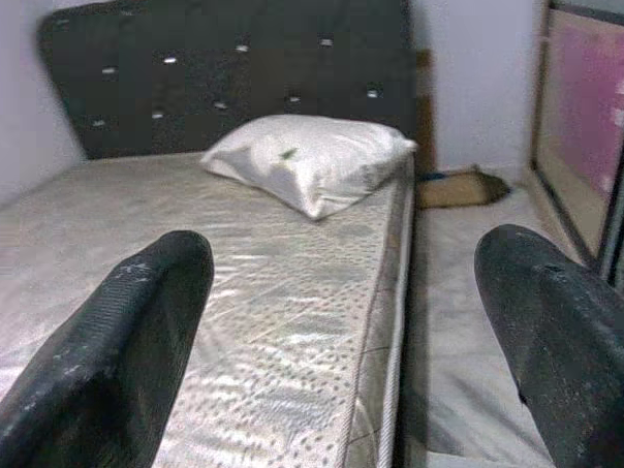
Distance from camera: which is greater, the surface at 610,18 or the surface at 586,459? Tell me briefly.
The surface at 610,18, I'd say.
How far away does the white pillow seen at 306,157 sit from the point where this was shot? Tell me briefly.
That's 101.1 centimeters.
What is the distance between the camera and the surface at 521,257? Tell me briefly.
It's about 8.4 centimeters away.
